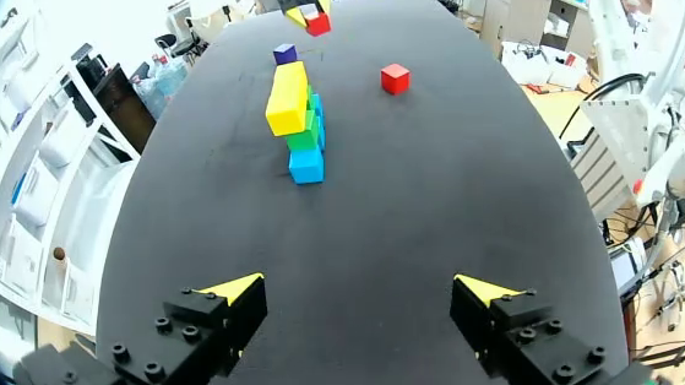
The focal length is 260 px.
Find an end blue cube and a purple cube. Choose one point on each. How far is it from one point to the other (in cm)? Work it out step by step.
End blue cube: at (305, 163), depth ≈ 26.1 cm
Purple cube: at (284, 53), depth ≈ 41.4 cm
Difference in the image plane ≈ 23.1 cm
Depth difference = 41.4 - 26.1 = 15.3 cm
Total distance = √(difference in the image plane² + depth difference²) = √(23.1² + 15.3²) = 27.7 cm
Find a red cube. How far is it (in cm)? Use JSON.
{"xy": [396, 77], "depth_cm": 33.5}
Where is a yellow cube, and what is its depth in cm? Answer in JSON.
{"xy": [287, 104], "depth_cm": 22.7}
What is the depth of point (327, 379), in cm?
17.3
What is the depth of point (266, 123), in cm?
34.8
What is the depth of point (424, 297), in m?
0.208
